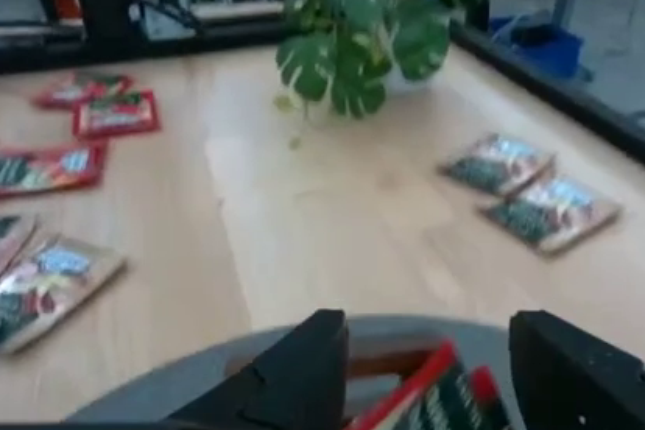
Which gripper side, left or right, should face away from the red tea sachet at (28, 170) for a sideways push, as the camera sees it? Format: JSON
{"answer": "right"}
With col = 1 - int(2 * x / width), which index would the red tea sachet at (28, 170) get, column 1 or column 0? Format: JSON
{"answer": "column 1"}
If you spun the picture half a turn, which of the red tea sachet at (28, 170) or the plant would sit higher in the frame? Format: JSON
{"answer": "the red tea sachet"}
